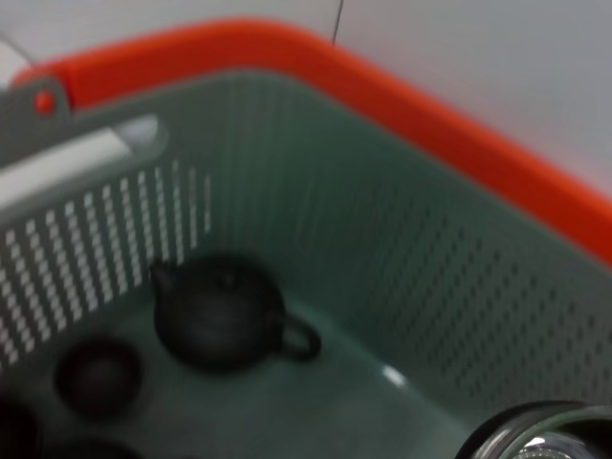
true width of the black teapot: 80 mm
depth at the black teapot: 342 mm
